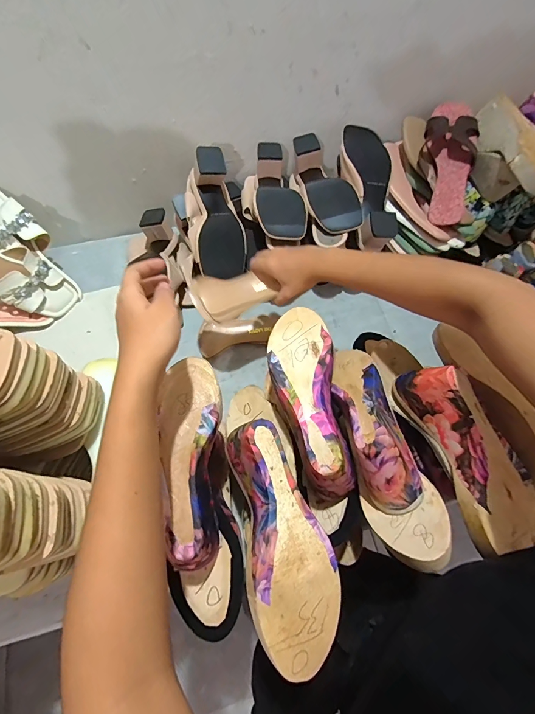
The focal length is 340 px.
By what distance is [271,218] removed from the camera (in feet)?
1.974

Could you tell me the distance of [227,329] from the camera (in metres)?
0.656

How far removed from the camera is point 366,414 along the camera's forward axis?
37.9 cm

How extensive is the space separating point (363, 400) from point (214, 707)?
3.874 ft

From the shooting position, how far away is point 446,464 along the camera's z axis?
0.395m

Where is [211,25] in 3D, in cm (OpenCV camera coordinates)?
(-8.0, -47.7, 48.8)

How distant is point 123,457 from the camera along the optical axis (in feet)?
0.805

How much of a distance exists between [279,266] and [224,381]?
0.252 metres

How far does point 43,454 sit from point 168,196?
54.4 centimetres

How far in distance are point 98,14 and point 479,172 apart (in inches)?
26.47

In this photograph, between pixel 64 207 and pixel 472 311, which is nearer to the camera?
pixel 472 311

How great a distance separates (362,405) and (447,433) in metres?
0.107

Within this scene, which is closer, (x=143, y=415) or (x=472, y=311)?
(x=143, y=415)

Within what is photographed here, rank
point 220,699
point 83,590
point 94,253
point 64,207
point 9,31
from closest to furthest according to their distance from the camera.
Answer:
point 83,590, point 9,31, point 64,207, point 94,253, point 220,699

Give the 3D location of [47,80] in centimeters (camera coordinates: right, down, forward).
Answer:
(-32.0, -40.2, 49.4)

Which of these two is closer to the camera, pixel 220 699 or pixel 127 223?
pixel 127 223

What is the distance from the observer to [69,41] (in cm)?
46.0

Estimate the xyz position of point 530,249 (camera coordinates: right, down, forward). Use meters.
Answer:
(0.524, -0.214, 0.676)

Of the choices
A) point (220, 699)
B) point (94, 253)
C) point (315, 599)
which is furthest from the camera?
point (220, 699)

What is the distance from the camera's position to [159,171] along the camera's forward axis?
0.661 meters

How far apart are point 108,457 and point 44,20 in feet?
1.861

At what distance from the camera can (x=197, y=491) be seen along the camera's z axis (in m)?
0.341

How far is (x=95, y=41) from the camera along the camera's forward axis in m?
0.469
